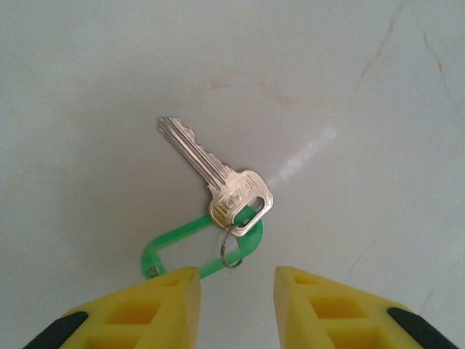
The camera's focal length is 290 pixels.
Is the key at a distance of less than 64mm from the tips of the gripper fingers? yes
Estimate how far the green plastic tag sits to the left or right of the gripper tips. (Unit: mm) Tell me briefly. Roughly 31mm left for the green plastic tag.
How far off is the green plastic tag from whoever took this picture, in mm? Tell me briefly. Somewhere near 106mm.
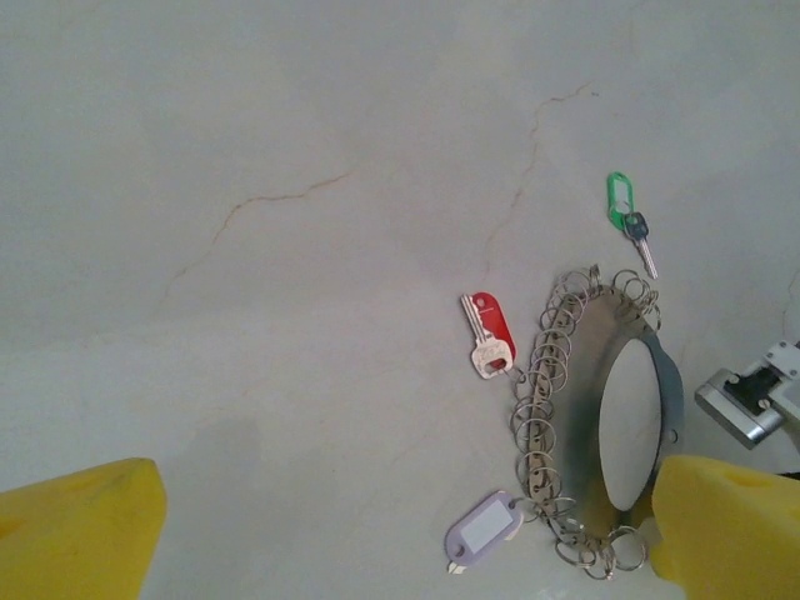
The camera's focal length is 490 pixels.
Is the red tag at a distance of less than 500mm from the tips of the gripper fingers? yes
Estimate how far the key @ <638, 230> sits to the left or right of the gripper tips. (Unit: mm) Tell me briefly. Roughly 175mm right for the key @ <638, 230>.
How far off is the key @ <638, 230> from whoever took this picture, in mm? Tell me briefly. Somewhere near 368mm.
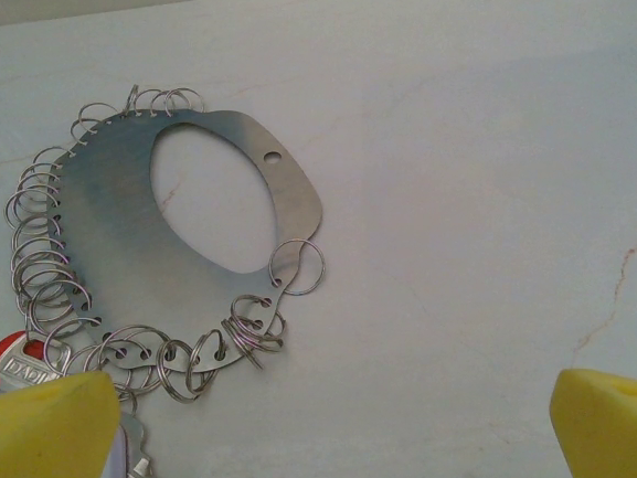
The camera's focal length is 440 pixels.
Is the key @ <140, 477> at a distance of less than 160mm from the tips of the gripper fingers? yes
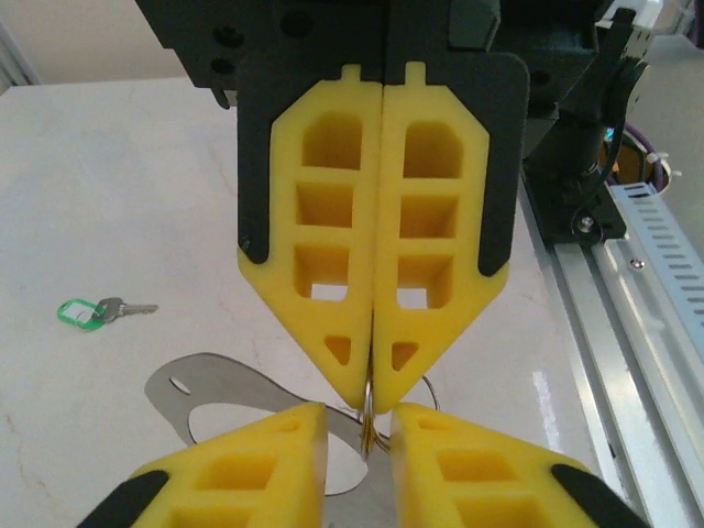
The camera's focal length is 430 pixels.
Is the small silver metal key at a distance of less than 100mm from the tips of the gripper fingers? no
